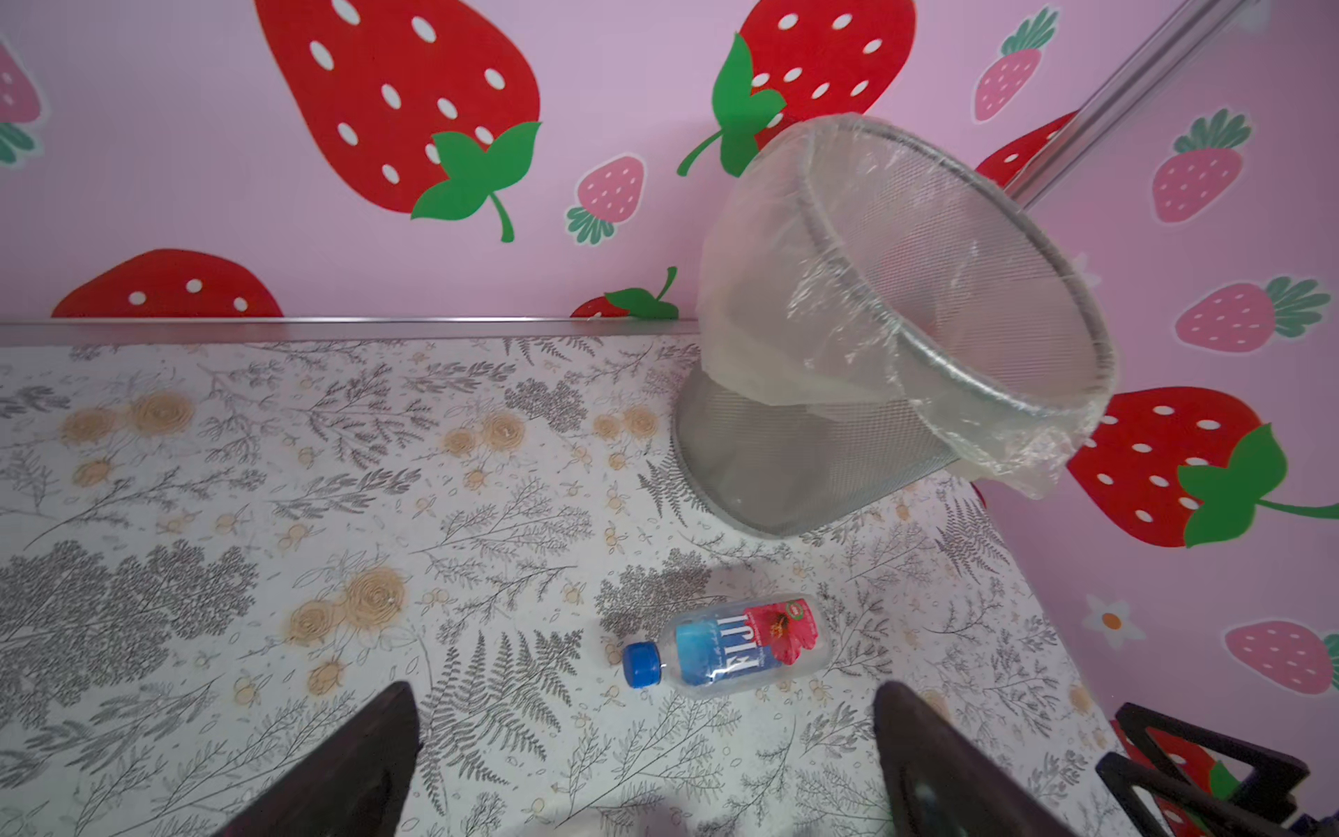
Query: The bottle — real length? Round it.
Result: 0.17 metres.
